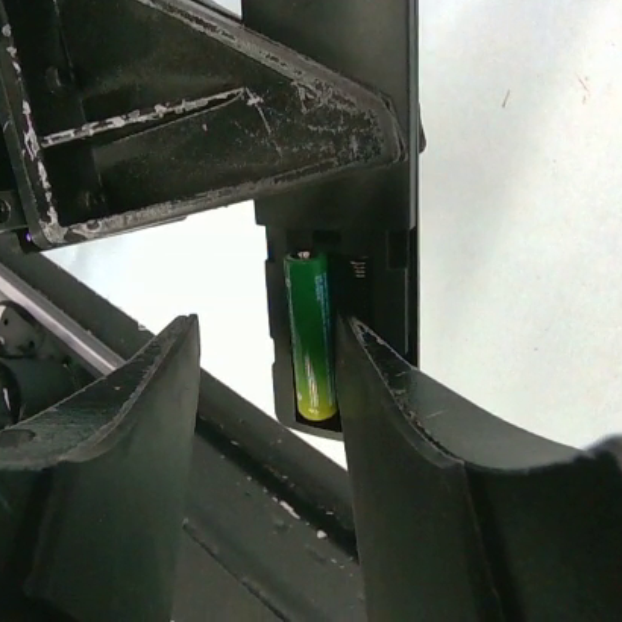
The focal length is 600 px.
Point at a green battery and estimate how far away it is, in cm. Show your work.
Location: (307, 276)
Edge pixels: (304, 251), (318, 421)
Span in pixels = sqrt((318 - 304)^2 + (421 - 251)^2) = 171 px
True span ≈ 4.3 cm
Distance from the camera = focal length * true span / span in pixels = 600 * 4.3 / 171 = 15.1 cm
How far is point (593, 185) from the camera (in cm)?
30.7
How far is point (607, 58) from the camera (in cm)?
31.0
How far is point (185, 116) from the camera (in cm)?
13.6
